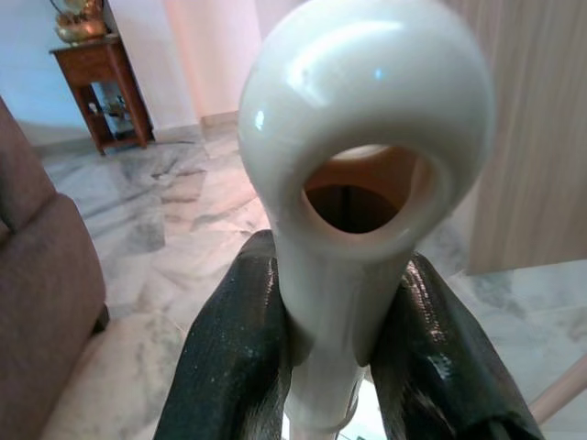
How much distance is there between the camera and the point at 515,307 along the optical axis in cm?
93.1

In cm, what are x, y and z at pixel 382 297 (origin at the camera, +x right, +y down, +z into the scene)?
(1.4, 1.3, 6.3)

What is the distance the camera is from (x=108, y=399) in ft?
2.856

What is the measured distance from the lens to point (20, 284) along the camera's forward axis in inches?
30.24

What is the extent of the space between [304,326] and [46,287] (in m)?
0.930

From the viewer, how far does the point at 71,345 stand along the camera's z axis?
33.75 inches

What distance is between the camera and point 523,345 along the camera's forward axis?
0.846 m

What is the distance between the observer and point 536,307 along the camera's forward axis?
3.029 ft

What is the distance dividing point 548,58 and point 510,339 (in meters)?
0.614

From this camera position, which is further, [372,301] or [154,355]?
[154,355]

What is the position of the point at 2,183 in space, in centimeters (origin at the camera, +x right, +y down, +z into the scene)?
(-62.1, -7.6, 78.5)

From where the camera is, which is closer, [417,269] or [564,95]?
[417,269]

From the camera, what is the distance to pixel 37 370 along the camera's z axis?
2.535ft

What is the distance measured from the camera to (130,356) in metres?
0.967

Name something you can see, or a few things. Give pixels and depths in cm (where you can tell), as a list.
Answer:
- brown sofa (47,302): 80.7 cm
- side table (96,82)

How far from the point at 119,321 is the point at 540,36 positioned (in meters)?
1.238

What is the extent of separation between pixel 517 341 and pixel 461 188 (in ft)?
3.164

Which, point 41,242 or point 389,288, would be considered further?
point 41,242
